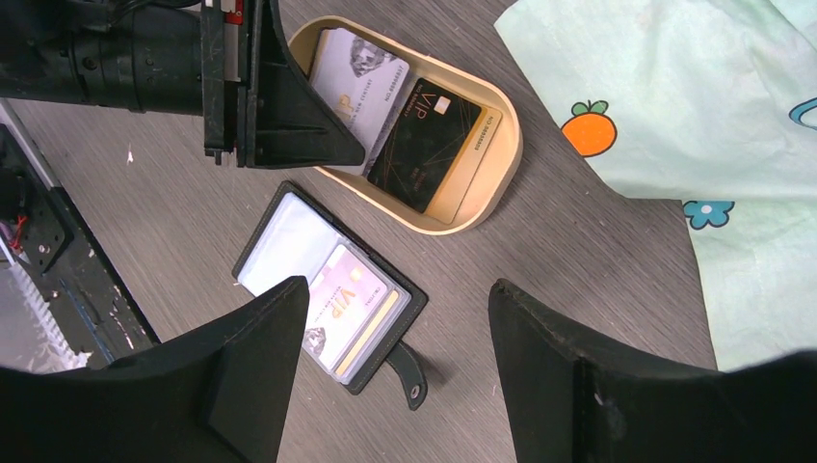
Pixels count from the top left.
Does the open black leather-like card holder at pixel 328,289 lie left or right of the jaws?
left
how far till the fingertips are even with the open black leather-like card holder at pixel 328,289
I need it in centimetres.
9.9 centimetres
